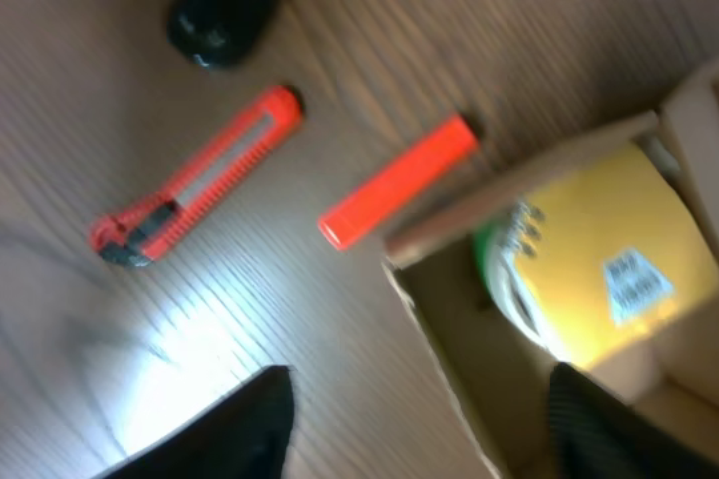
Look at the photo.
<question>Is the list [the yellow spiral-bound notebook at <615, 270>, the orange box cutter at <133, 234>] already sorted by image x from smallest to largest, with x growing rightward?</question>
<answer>no</answer>
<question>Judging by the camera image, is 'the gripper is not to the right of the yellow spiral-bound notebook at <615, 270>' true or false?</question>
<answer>true</answer>
